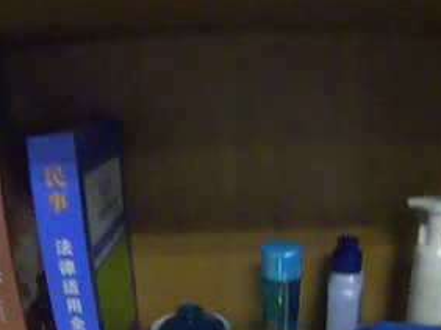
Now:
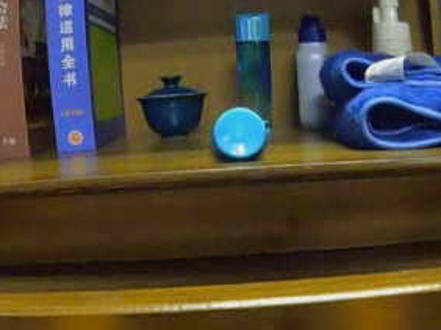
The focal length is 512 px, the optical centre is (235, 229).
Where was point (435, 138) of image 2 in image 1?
out of view
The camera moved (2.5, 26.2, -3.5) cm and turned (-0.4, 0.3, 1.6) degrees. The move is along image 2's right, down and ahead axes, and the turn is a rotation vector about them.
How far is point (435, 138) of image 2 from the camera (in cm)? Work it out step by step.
Same point in image 1: out of view, so can't triangulate
Depth ~ 31.2 cm
